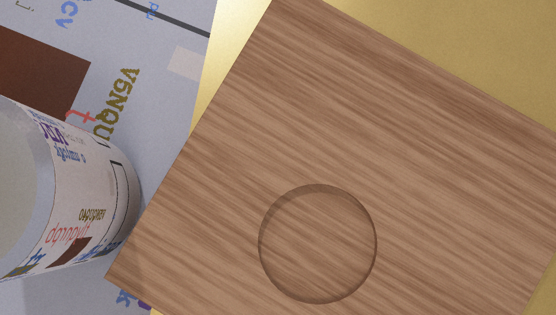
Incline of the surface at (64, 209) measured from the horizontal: 90 deg
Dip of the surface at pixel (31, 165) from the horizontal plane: 2 deg
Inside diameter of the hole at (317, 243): 5.4 cm
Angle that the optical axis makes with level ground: 84 deg
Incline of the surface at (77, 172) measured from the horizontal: 90 deg
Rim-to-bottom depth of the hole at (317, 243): 0.7 cm
